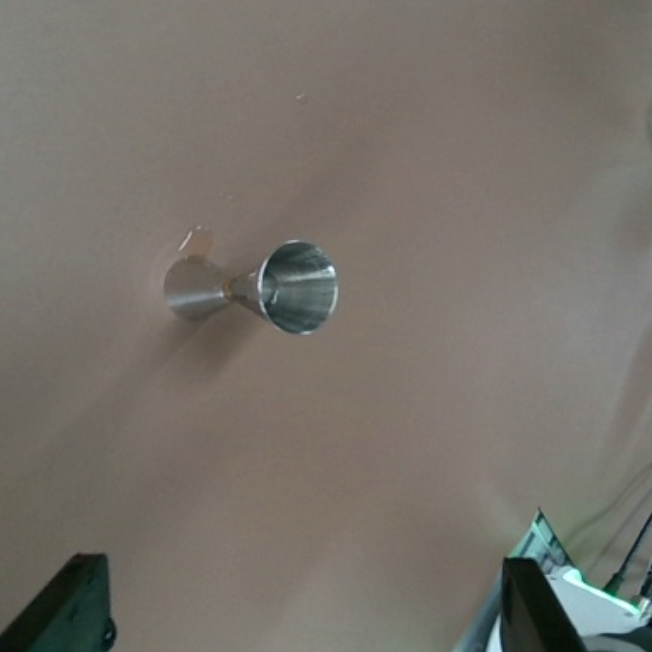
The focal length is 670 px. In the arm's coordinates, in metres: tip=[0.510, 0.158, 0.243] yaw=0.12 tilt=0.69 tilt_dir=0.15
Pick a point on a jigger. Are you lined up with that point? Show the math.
Jigger: at (256, 285)
Where the gripper would land if lowered vertically: (36, 410)
Gap right in the picture ≈ 0.097 m
Gap up in the picture ≈ 0.066 m
Picture right, in the arm's axes = (cos(yaw), sin(yaw)) = (cos(0.12), sin(0.12)) = (0.993, 0.120)
Picture up, in the arm's axes = (-sin(yaw), cos(yaw)) = (-0.120, 0.993)
Move = gap right * picture right + gap up * picture up = 0.097 * (0.993, 0.120) + 0.066 * (-0.120, 0.993) = (0.088, 0.077) m
Goal = tip + move = (0.510, 0.158) + (0.088, 0.077) = (0.598, 0.235) m
Distance to move = sqrt(0.088^2 + 0.077^2) = 0.117 m
Lined up (within 0.02 m)? 0.117 >= 0.02, so no
